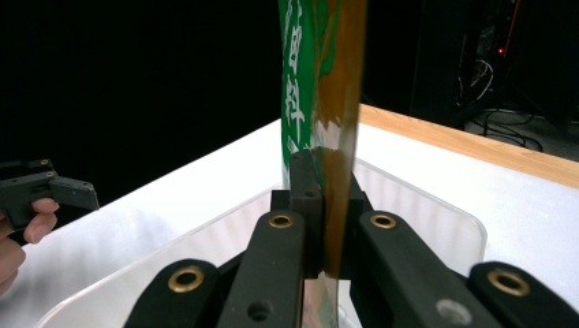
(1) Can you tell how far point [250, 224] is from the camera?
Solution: approximately 22.4 centimetres
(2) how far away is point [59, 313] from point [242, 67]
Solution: approximately 103.7 centimetres
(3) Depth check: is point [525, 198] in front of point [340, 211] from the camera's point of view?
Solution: no
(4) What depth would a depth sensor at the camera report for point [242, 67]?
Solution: approximately 110.4 centimetres
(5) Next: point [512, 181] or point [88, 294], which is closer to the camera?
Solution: point [88, 294]
